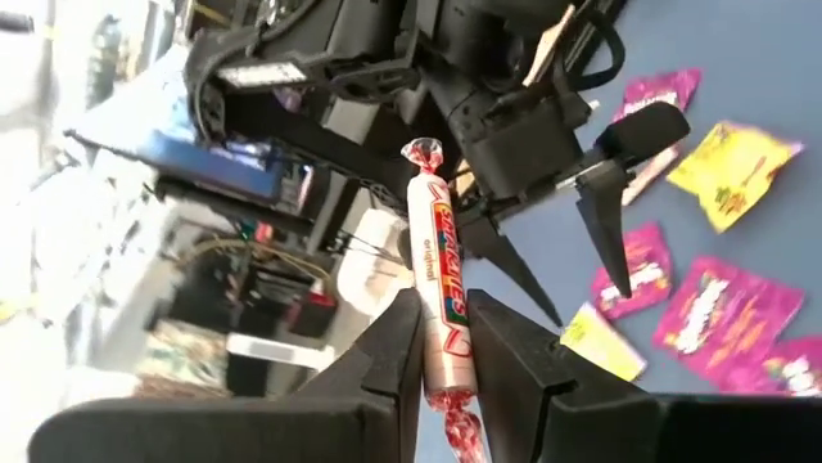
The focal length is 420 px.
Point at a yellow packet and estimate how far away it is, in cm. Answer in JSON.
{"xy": [588, 336], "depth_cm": 38.6}
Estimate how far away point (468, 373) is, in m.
0.090
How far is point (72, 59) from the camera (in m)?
3.526
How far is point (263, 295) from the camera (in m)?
4.298
